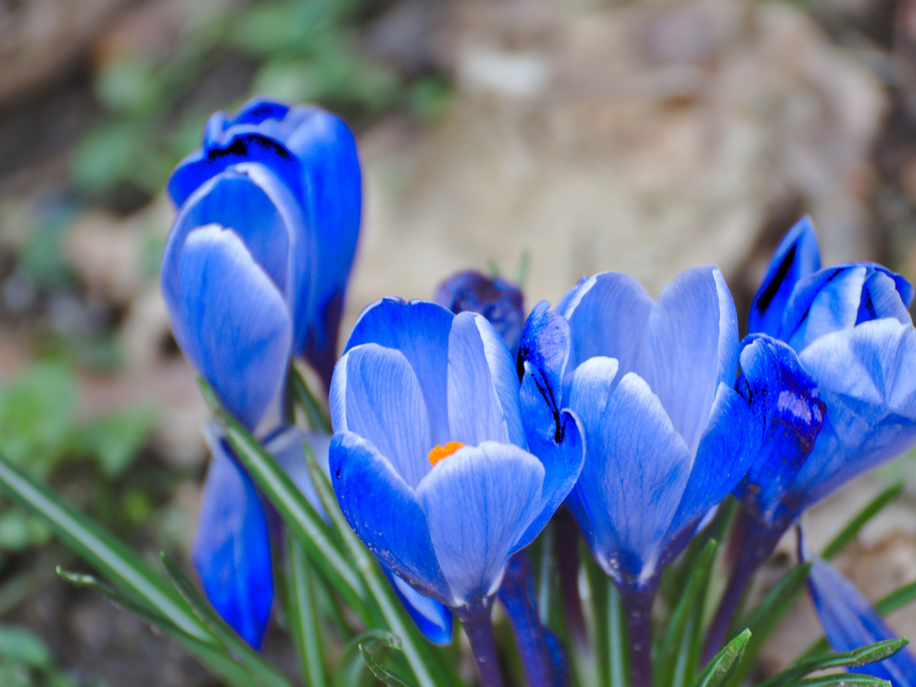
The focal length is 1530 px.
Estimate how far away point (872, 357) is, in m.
0.25
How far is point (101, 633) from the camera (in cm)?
40.4
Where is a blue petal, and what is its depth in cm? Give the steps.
Position in the image: (327, 225)
Edges: (324, 371), (327, 114)
Span in pixels = sqrt((327 - 324)^2 + (371 - 114)^2) = 257 px
Actual span ≈ 4.9 cm
Distance from the camera = focal length * actual span / span in pixels = 1530 * 4.9 / 257 = 29.2 cm
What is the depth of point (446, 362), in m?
0.26
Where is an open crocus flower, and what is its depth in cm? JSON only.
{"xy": [446, 460], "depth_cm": 23.7}
